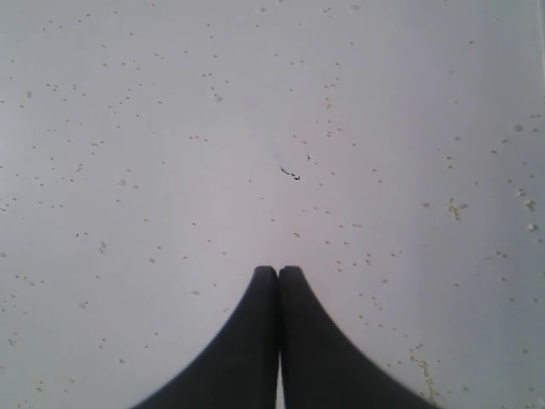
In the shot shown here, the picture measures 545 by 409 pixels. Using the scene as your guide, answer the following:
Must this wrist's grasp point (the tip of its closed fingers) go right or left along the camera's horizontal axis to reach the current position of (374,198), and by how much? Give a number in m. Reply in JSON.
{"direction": "right", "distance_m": 0.065}

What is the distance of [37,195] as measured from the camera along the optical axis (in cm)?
32.6

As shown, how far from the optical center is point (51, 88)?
332 millimetres

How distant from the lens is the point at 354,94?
0.28 m

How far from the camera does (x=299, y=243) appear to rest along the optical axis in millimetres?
279

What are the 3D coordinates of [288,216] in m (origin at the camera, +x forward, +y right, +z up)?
(0.282, 0.012, -0.020)

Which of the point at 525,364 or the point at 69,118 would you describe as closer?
the point at 525,364

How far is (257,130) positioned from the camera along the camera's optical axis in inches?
11.49

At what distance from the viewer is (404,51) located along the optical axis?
0.897 ft

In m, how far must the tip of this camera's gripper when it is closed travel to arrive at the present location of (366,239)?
0.16

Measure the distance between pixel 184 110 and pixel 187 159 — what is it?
37 millimetres

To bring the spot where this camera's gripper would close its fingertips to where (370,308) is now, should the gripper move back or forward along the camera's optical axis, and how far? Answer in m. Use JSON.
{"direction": "forward", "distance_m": 0.145}

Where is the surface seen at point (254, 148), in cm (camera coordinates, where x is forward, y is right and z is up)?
(29.1, -1.2, 2.6)

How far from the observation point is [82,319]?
12.17 inches

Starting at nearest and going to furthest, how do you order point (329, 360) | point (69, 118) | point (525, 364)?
point (329, 360)
point (525, 364)
point (69, 118)

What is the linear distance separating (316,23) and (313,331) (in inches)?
9.86

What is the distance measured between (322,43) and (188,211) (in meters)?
0.15

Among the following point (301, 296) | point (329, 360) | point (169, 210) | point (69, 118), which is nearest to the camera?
point (329, 360)

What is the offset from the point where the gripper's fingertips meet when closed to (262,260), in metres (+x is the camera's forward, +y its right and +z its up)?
(0.163, -0.007, -0.019)

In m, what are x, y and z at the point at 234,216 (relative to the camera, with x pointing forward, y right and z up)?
(0.290, -0.025, -0.022)

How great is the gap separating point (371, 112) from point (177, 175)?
0.465 ft

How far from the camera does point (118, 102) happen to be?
31.8 cm

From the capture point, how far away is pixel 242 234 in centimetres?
28.8

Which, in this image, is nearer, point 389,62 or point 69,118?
point 389,62

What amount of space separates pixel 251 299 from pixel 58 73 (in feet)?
1.01

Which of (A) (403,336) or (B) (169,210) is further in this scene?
(B) (169,210)

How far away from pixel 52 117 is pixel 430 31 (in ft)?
0.93
